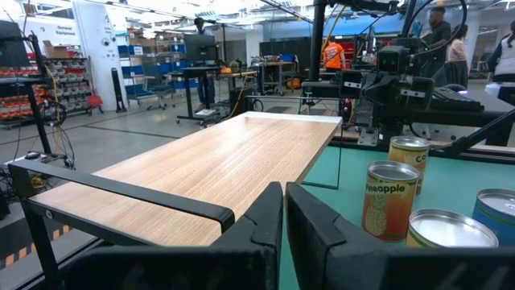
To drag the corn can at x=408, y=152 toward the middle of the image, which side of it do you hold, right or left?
left
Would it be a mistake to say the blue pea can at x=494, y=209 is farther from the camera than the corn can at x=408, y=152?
yes
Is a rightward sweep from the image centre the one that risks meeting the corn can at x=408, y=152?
yes
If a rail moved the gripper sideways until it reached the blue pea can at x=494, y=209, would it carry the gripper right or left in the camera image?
right
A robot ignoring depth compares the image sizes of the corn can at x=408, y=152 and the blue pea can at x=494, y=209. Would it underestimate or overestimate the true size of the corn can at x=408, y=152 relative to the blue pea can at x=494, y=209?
underestimate
